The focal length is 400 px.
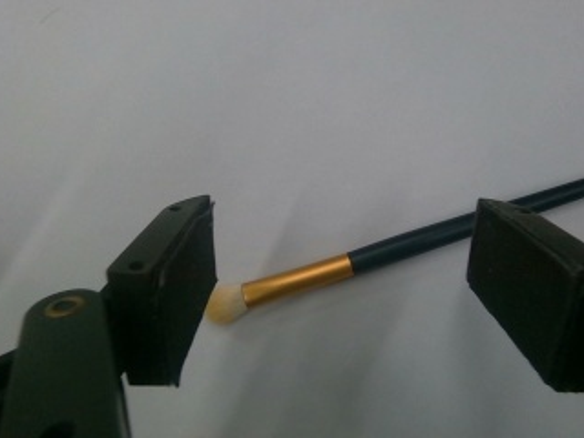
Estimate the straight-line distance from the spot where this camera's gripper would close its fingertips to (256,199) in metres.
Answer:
0.04

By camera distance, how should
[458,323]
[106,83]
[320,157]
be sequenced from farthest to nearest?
[106,83] → [320,157] → [458,323]

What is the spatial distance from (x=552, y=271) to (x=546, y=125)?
0.09 m

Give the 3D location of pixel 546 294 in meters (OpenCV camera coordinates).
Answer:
(0.048, 0.014, 0.073)

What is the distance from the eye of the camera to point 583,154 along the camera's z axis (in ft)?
0.43

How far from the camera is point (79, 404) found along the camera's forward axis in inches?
1.82

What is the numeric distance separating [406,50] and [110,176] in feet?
0.41

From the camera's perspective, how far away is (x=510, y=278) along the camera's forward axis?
0.276ft

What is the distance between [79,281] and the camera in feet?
0.47

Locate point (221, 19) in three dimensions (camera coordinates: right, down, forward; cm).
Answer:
(-2.9, -8.4, 16.6)

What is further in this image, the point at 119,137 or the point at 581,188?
the point at 119,137

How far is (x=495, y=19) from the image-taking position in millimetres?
150

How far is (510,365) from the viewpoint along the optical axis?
118 millimetres

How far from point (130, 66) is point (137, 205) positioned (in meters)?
0.06

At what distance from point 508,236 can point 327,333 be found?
65 mm

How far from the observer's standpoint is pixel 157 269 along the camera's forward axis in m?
0.07

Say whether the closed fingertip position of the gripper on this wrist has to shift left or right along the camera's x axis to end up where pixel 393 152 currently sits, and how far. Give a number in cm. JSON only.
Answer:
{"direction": "right", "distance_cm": 2.3}

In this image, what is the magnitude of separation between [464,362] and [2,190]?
7.06 inches

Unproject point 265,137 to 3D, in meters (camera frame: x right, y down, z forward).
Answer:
(-0.010, -0.030, 0.149)

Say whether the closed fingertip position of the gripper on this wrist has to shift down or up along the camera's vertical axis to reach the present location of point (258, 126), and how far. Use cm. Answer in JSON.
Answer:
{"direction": "up", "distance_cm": 3.7}

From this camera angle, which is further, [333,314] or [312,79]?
[312,79]

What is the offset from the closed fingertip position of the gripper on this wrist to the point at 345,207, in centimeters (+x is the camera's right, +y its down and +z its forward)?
(0.6, -0.6, 2.7)

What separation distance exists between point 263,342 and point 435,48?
4.93 inches

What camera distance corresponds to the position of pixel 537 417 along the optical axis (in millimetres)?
114

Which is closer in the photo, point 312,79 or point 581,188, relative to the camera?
point 581,188

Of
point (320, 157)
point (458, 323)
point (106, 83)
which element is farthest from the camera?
point (106, 83)

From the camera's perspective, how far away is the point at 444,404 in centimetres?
11.8
